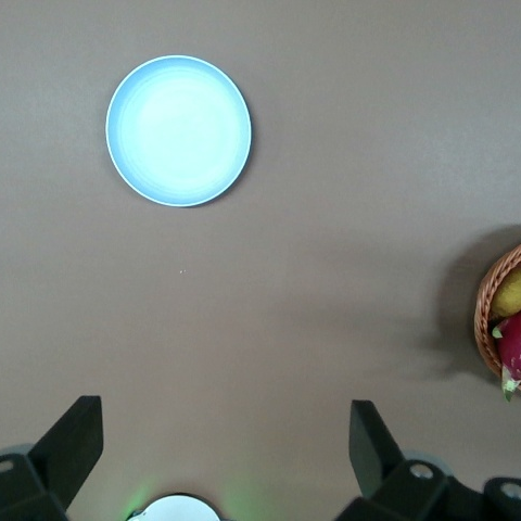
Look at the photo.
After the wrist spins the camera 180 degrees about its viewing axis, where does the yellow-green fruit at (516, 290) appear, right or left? Left
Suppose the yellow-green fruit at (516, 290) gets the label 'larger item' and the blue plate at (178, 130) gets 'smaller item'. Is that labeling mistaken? Yes
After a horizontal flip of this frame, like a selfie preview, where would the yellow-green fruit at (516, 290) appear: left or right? Left
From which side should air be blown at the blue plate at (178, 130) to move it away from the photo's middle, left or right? Right
